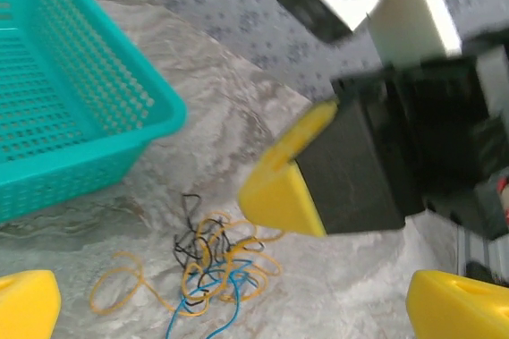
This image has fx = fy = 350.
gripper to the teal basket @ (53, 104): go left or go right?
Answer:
Left, that's it.
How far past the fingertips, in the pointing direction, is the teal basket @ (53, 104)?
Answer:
Roughly 0.311 meters.
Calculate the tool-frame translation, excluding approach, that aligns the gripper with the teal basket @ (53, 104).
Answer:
Go 0.201 meters left and 0.043 meters down.
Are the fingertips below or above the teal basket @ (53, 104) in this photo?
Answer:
The fingertips appear below the teal basket @ (53, 104) in the photo.
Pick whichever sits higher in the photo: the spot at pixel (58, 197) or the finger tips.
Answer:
In the photo, the spot at pixel (58, 197) appears higher than the finger tips.
